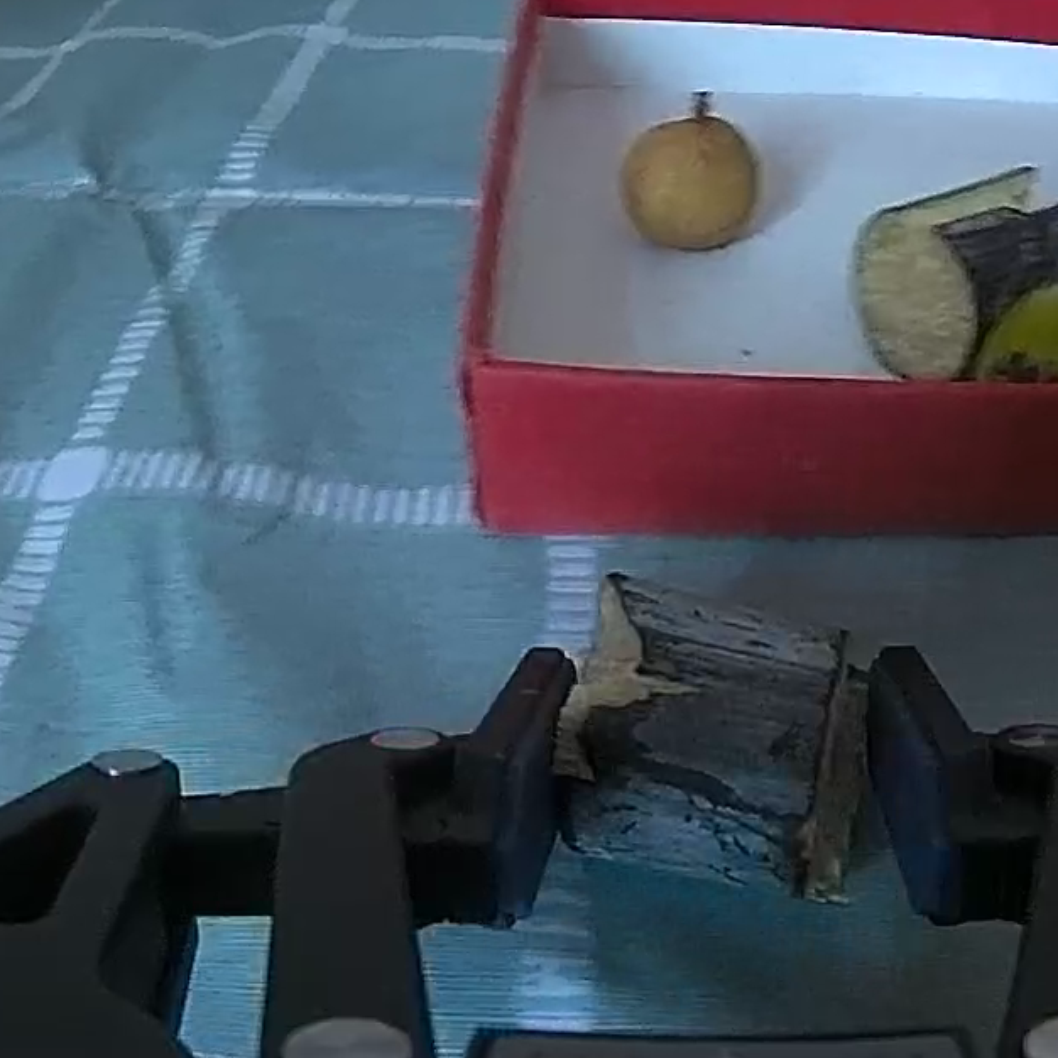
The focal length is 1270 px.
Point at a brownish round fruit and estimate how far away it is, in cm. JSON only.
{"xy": [692, 178], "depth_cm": 25.8}
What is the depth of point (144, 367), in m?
0.226
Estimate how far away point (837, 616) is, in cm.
19.1
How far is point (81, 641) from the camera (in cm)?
17.1
